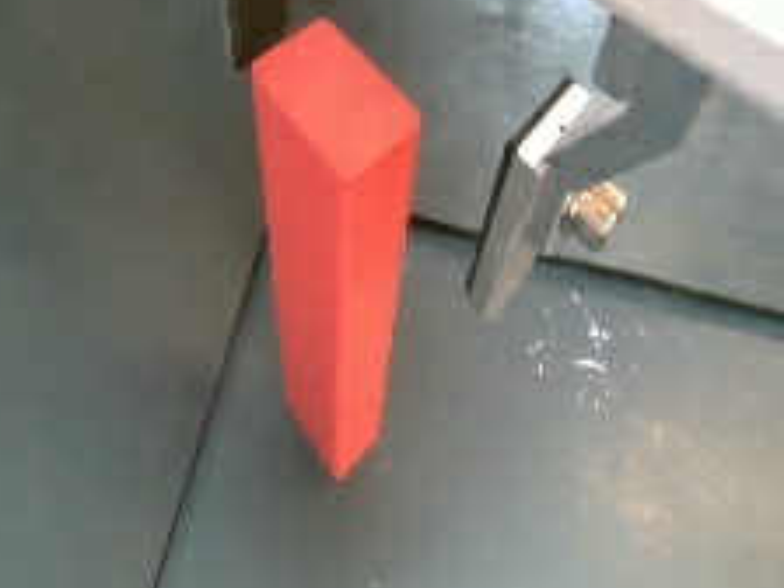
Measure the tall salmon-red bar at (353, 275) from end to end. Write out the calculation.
Actual span ≈ 14.6 cm
Opposite edges: (327, 21), (371, 442)
Apparent span = √((371 − 327)² + (442 − 21)²) = 423 px
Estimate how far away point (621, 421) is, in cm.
25.8
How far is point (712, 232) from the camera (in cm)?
27.4
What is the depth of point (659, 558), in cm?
23.1
